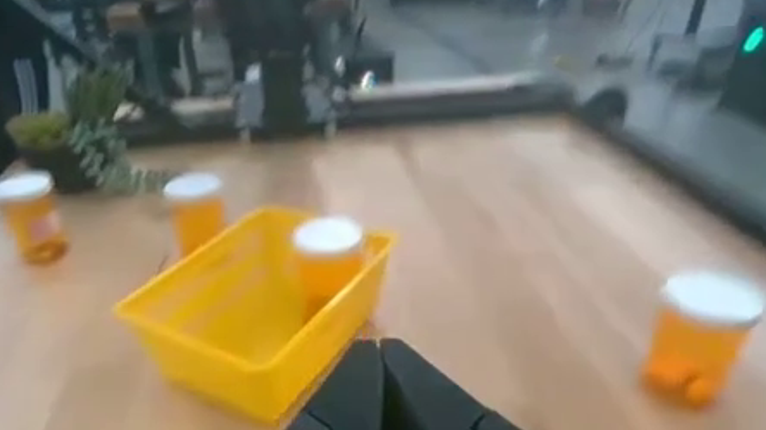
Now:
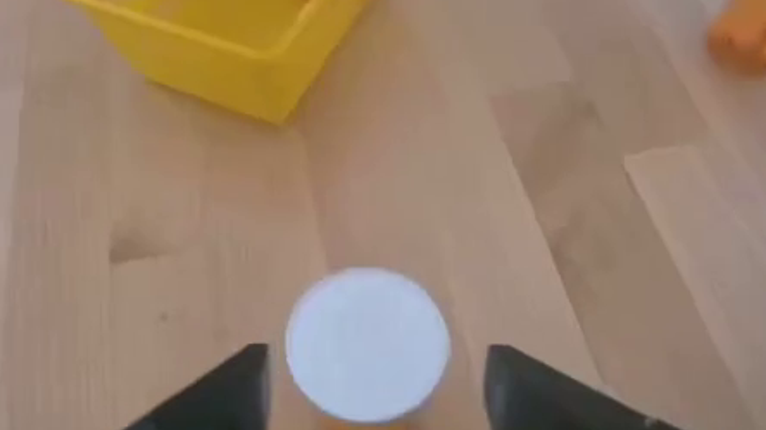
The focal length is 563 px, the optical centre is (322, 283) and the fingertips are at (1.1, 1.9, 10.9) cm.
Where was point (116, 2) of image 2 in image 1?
[158, 320]
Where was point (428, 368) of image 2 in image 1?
out of view
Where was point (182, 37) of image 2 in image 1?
[197, 349]
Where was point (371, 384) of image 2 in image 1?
out of view
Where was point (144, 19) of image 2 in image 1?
[174, 335]
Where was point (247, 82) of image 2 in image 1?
[244, 387]
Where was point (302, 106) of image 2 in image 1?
[293, 407]
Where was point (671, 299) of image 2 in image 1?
out of view
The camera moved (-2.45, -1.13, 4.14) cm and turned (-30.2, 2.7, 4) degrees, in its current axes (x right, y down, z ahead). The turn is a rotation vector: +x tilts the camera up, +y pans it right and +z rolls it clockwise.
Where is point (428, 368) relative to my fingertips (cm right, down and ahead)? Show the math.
In image 1: out of view, so can't triangulate
Depth by eye ≈ 15.9 cm
Right of the camera = (x − centre x) × depth ÷ focal length = (428 − 322) × 15.9 ÷ 563 = 3.0 cm
Down from the camera = (y − centre y) × depth ÷ focal length = (368 − 283) × 15.9 ÷ 563 = 2.4 cm
From the fingertips = (right, down, depth) − fingertips = (3.0, 2.4, 15.9) − (1.1, 1.9, 10.9) = (1.9, 0.5, 5.0) cm
Would the fingertips close on that exact spot? no
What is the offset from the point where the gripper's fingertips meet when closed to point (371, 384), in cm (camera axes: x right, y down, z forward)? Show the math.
In image 1: out of view, so can't triangulate
Depth by eye ≈ 15.7 cm
Right of the camera = (x − centre x) × depth ÷ focal length = (371 − 322) × 15.7 ÷ 563 = 1.4 cm
Down from the camera = (y − centre y) × depth ÷ focal length = (384 − 283) × 15.7 ÷ 563 = 2.8 cm
From the fingertips = (right, down, depth) − fingertips = (1.4, 2.8, 15.7) − (1.1, 1.9, 10.9) = (0.3, 0.9, 4.8) cm
Would the fingertips close on that exact spot? no
